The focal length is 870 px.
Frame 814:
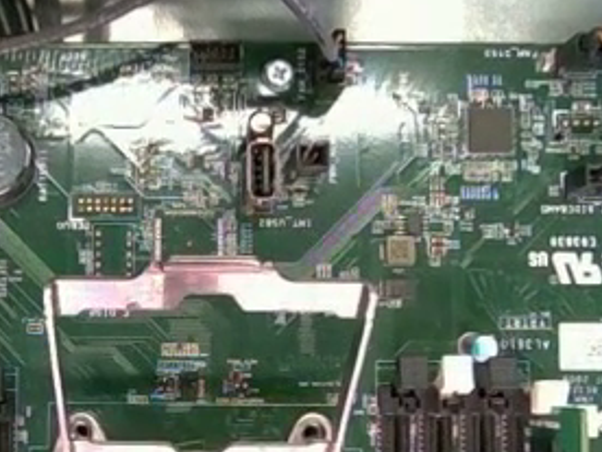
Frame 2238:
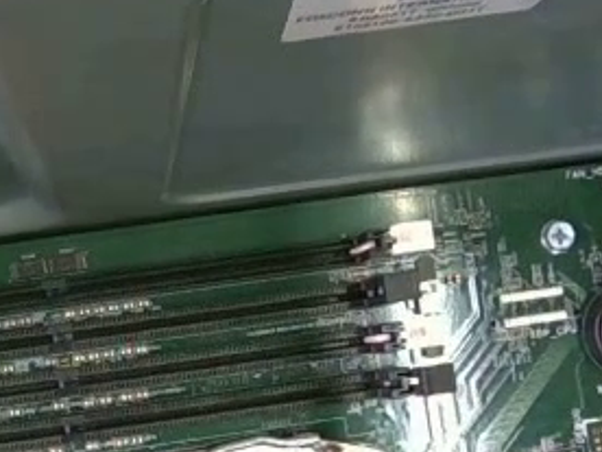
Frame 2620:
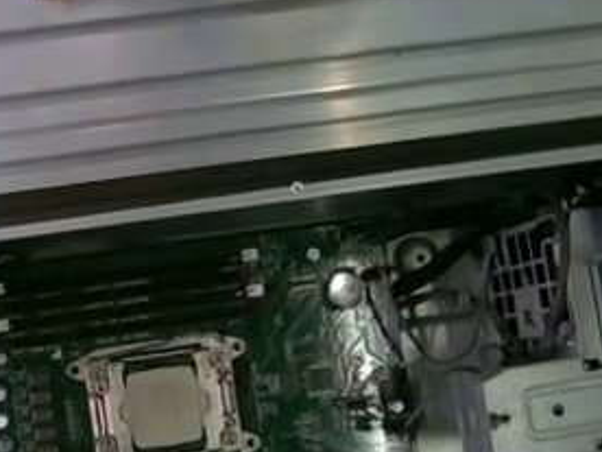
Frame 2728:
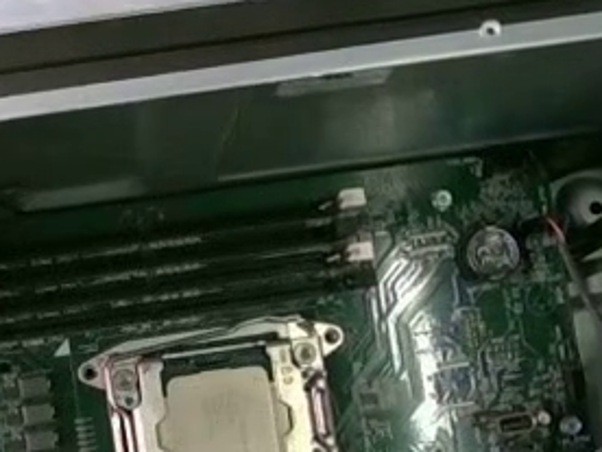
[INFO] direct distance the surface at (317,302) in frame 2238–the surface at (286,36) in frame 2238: 10.3 cm.
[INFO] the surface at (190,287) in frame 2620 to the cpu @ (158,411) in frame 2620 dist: 7.4 cm.
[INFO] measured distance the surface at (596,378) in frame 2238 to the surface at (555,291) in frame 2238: 2.3 cm.
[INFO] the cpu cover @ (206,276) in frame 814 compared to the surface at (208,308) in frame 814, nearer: The cpu cover @ (206,276) in frame 814.
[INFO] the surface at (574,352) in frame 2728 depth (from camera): 35.7 cm.
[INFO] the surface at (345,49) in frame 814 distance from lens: 22.4 cm.
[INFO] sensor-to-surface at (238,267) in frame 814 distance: 15.1 cm.
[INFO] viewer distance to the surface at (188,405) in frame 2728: 31.7 cm.
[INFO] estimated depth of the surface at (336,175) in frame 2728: 34.9 cm.
